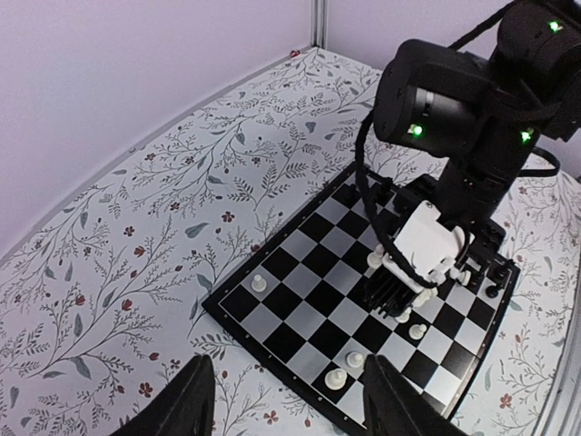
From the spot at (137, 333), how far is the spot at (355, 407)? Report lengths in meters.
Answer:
0.246 meters
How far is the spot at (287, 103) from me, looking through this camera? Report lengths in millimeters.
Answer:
547 millimeters
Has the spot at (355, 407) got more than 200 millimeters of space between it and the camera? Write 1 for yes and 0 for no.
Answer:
1
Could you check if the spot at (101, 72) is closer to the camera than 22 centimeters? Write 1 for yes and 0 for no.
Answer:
0
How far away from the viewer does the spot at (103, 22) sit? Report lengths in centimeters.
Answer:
34.0 centimeters
